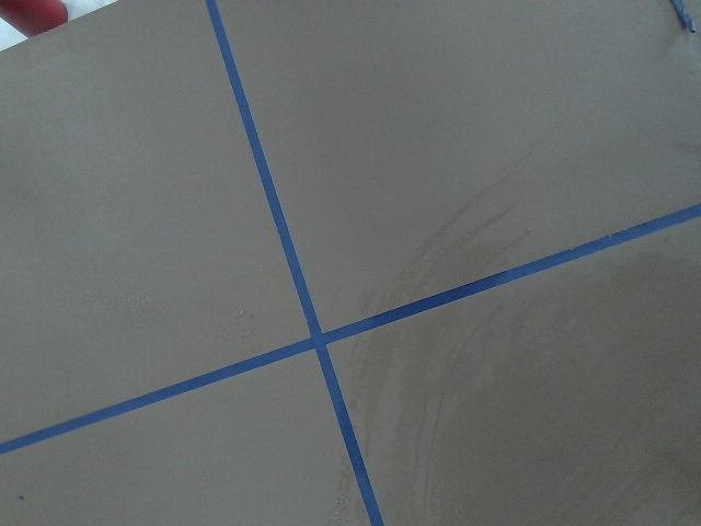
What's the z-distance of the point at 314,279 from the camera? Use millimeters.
Around 462 millimeters.
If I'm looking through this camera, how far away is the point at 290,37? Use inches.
19.5 inches.
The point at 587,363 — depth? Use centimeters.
The point at 587,363 sits about 42.4 centimeters away.
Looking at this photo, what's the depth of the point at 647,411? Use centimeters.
Close to 41.3 centimeters.
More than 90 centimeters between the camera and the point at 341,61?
no
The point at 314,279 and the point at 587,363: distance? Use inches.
It's about 9.6 inches.
